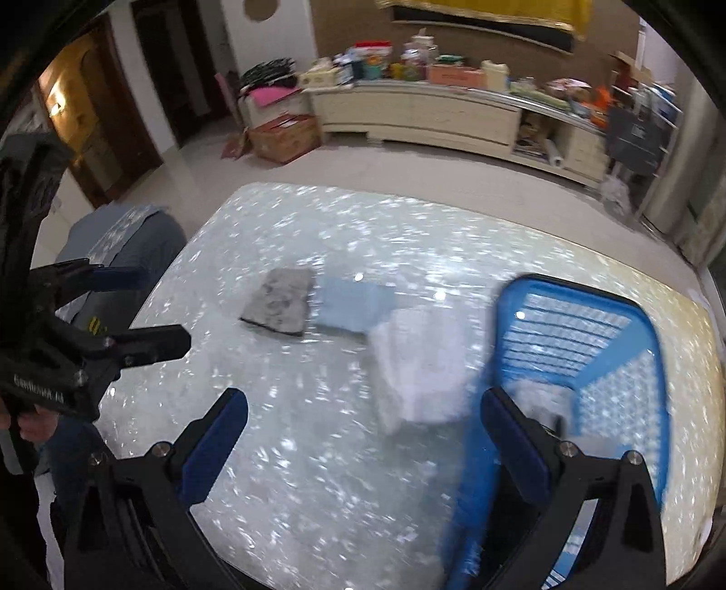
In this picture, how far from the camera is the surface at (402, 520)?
223 millimeters
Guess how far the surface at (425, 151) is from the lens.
1349 millimeters
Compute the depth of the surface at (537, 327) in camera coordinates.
218 millimeters
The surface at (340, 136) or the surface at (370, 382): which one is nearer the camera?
the surface at (370, 382)
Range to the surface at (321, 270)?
400 millimeters
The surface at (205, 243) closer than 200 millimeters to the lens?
nope
